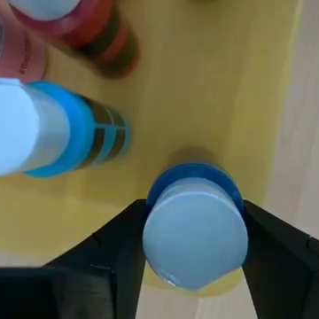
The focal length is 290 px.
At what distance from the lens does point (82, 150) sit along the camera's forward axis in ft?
0.33

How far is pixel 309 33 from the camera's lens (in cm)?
15.6

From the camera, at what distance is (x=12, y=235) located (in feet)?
0.60

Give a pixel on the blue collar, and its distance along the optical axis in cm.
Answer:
(194, 170), 9.4 cm

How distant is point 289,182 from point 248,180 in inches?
0.91

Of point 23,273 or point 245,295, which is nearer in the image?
point 23,273

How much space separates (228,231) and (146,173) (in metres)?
0.10

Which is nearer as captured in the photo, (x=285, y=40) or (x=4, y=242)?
(x=285, y=40)

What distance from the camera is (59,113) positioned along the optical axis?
84 millimetres

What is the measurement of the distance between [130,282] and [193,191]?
2.9cm

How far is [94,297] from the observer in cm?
4.8

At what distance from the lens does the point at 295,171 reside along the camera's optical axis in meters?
0.16

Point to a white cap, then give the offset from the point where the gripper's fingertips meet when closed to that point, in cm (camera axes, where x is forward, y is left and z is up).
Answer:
[196,232], offset (-3.7, 0.3, 0.2)

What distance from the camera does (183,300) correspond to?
0.18 meters

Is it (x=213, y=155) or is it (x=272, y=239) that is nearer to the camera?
(x=272, y=239)

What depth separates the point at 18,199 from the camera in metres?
0.18

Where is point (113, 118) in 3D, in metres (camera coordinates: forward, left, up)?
(0.140, 0.022, 0.020)

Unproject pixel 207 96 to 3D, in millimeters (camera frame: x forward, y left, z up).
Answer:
(164, -27, 36)

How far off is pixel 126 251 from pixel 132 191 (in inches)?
4.14
